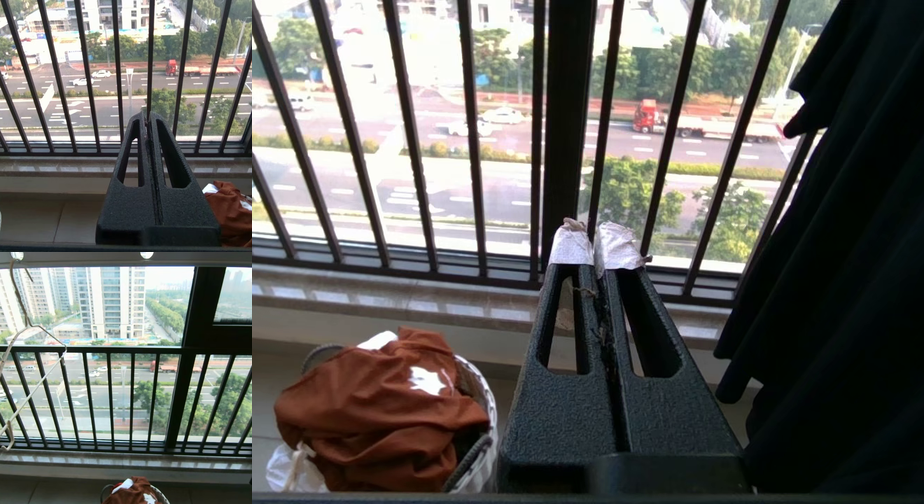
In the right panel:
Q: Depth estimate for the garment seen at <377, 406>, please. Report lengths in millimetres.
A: I'd say 730 mm.
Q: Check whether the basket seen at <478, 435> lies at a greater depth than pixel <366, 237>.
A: No.
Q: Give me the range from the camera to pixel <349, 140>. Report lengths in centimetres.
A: Looks like 90.6 cm.
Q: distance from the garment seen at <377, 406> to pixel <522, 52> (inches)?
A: Just about 25.9 in.
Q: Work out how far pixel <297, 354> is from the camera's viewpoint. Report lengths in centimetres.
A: About 125.9 cm from the camera.
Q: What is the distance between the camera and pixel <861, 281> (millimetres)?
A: It's 449 mm away.
